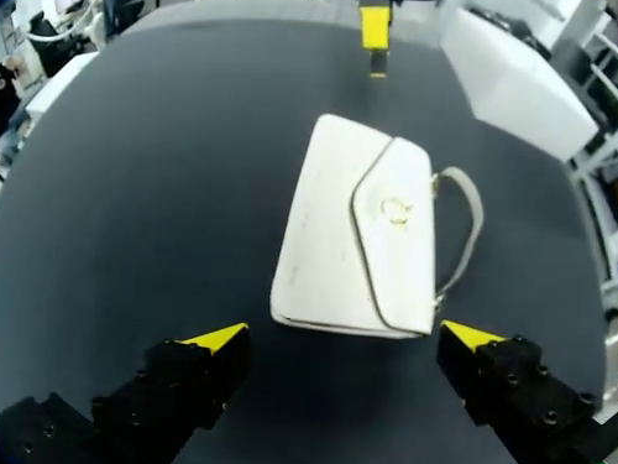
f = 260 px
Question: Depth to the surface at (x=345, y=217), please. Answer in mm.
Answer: 210 mm

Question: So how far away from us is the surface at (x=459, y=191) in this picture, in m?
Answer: 0.308 m

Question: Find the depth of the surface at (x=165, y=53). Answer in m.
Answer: 0.409 m

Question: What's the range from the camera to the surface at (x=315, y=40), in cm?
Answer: 45.1 cm

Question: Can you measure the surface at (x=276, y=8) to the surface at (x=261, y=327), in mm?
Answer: 796 mm

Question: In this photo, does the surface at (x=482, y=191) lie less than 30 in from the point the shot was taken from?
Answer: Yes

